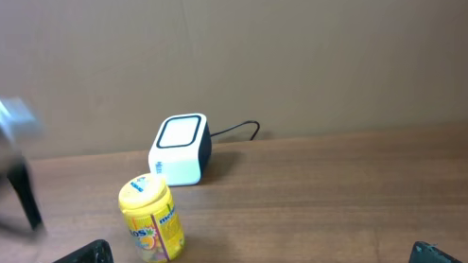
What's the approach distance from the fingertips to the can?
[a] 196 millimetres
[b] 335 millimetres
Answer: a
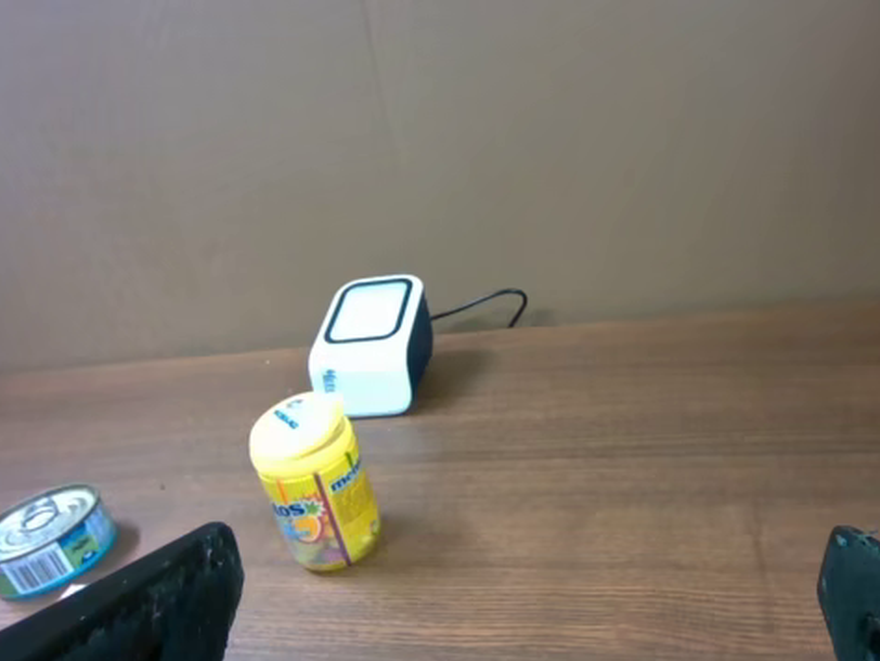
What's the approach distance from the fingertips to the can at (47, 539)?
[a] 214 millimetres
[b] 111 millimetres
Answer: a
